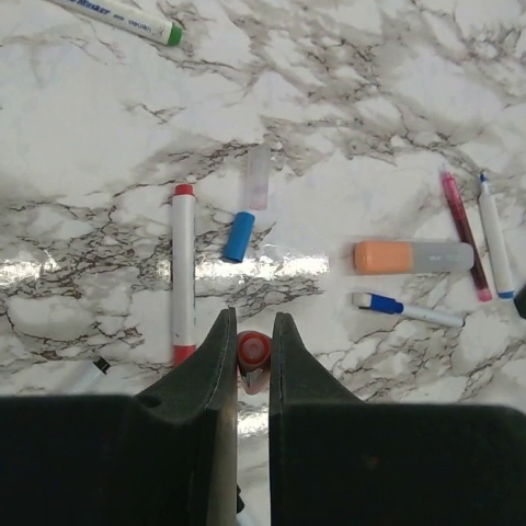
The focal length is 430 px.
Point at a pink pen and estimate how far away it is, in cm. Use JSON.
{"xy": [465, 231], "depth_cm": 35.8}
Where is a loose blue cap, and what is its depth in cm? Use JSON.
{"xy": [239, 236], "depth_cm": 26.3}
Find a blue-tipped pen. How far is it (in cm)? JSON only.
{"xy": [494, 236], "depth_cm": 37.3}
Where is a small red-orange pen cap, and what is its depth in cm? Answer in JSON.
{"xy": [253, 349], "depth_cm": 10.9}
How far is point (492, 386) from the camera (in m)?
0.38
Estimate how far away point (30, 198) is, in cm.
22.0
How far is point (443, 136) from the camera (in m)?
0.36
